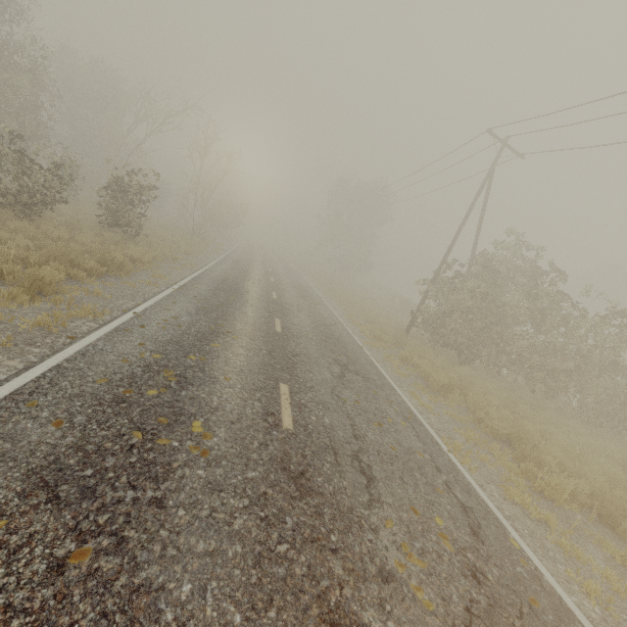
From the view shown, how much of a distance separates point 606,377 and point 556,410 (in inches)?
93.3

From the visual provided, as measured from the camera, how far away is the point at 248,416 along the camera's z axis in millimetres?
4906

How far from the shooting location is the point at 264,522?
10.6 ft

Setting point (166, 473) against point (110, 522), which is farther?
point (166, 473)

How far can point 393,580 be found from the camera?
3.16m

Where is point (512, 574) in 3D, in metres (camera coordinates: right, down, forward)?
(2.49, 3.26, 3.91)

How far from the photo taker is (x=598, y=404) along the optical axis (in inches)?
514

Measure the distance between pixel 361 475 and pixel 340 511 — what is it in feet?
2.90

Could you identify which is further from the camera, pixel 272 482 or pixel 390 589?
pixel 272 482

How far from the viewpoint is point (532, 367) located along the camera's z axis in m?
13.3

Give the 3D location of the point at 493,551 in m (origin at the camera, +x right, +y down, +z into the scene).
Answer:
(2.39, 3.16, 4.18)

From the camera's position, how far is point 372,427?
20.1ft

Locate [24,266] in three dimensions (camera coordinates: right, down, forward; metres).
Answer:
(-7.43, -1.20, 8.07)

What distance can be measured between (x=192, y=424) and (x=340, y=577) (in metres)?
2.49

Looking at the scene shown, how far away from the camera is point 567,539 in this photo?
5426 mm

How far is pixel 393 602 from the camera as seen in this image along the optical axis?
9.64ft

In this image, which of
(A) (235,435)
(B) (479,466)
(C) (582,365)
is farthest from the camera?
(C) (582,365)

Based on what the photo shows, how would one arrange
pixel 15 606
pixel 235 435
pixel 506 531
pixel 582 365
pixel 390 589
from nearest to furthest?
pixel 15 606, pixel 390 589, pixel 235 435, pixel 506 531, pixel 582 365

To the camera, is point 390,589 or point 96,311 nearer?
point 390,589

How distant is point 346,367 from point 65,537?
7.10 m

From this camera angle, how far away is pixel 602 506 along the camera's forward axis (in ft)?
22.3

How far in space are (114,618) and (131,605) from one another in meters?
0.12
